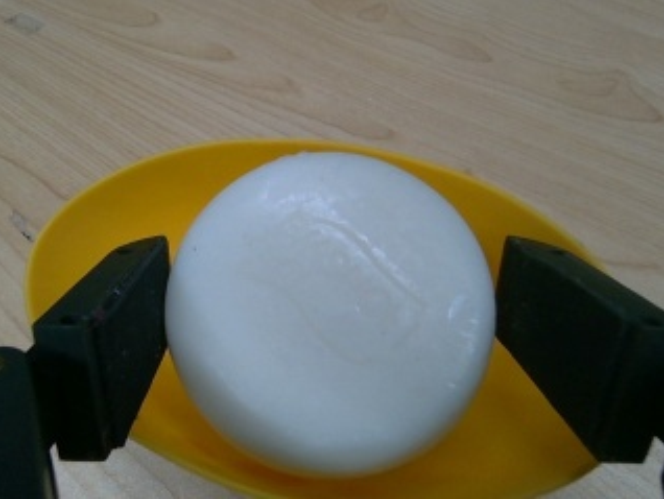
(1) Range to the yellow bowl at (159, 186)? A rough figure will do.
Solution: Approximately 0.10 meters.
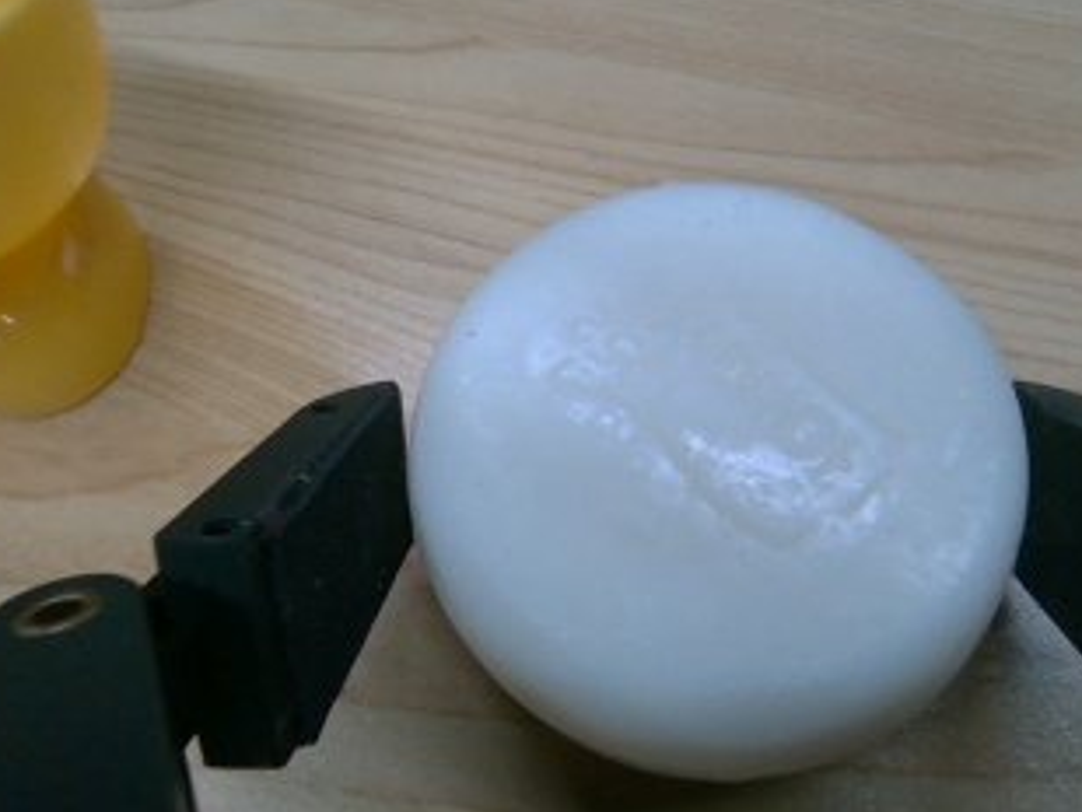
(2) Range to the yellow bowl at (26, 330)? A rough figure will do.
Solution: Approximately 0.11 meters.
